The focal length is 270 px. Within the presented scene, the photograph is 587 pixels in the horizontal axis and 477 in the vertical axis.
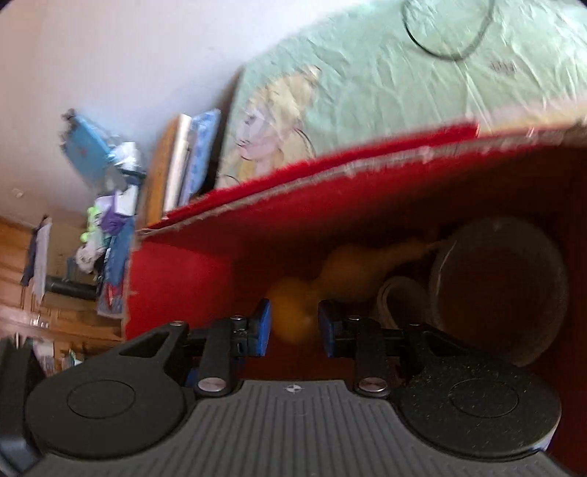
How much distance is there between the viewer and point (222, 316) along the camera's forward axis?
266 millimetres

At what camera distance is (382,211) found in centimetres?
12.9

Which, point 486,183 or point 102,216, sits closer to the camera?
point 486,183

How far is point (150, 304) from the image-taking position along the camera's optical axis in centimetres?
20.3

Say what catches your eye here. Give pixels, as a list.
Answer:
- gourd [294,312]

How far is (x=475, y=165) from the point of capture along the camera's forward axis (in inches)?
3.04

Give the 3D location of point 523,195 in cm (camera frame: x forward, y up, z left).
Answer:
(8.8, 1.9, -10.0)

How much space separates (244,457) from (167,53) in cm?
61.0

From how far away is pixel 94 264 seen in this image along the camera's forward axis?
753 mm

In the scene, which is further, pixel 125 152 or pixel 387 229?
pixel 125 152

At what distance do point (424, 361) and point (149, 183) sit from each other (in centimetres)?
55.3

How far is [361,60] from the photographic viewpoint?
0.918 feet

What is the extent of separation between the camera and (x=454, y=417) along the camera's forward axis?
40 millimetres

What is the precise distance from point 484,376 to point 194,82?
64.2 centimetres

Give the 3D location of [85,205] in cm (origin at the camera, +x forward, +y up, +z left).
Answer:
(103.8, 15.5, 101.6)

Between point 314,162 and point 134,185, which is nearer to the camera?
point 314,162

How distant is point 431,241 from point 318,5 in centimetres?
43.0

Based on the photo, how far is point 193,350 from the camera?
0.08 meters
